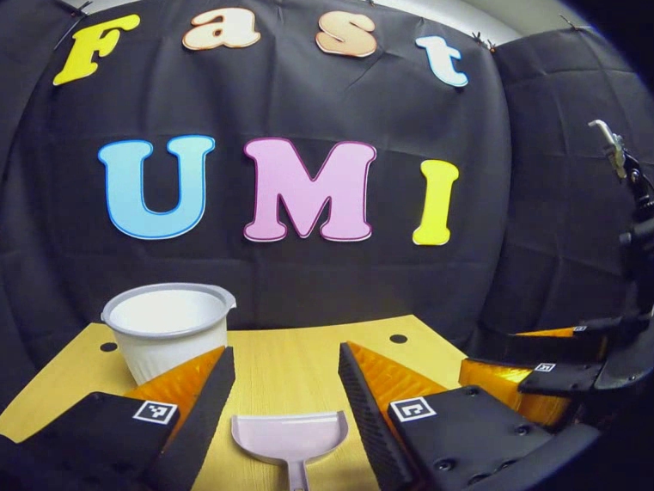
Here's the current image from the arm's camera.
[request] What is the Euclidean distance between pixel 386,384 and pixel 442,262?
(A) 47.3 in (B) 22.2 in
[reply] B
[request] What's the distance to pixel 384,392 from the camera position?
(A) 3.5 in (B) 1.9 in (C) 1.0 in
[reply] A
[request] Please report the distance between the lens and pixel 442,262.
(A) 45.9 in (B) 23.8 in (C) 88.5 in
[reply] B
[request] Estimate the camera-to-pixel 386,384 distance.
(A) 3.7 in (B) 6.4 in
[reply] A
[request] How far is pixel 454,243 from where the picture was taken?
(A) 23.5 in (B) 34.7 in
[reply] A
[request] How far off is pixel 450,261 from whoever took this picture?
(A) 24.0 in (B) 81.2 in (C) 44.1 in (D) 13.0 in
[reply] A
